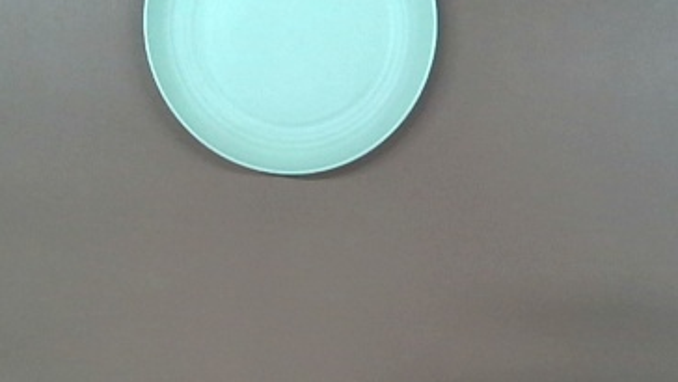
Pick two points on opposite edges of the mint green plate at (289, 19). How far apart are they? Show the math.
Real size ≈ 22.5 cm
Edges: (144, 23), (436, 23)
Size in the image = 436 − 144 = 292 px
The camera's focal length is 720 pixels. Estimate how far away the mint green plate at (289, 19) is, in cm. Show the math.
Distance = focal length × real size ÷ size in the image = 720 × 22.5 ÷ 292 = 55.5 cm
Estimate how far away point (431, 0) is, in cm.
54.6
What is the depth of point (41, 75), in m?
0.590
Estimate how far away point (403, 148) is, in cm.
59.2
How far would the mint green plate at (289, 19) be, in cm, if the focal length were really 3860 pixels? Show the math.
Distance = focal length × real size ÷ size in the image = 3860 × 22.5 ÷ 292 = 297.4 cm
